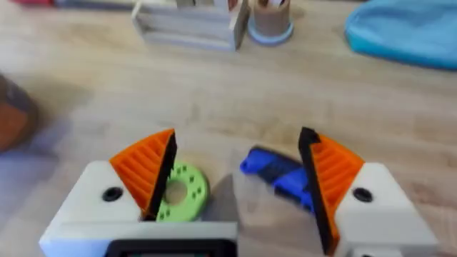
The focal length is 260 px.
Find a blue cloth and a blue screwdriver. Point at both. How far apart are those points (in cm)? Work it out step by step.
Blue cloth: at (407, 32), depth ≈ 39.0 cm
Blue screwdriver: at (278, 178), depth ≈ 32.9 cm
Difference in the image plane ≈ 29.0 cm
Depth difference = 39.0 − 32.9 = 6.1 cm
Distance = √(difference in the image plane² + depth difference²) = √(29.0² + 6.1²) = 29.6 cm
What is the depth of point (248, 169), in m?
0.343
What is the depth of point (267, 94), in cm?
41.9
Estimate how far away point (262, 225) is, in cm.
34.0
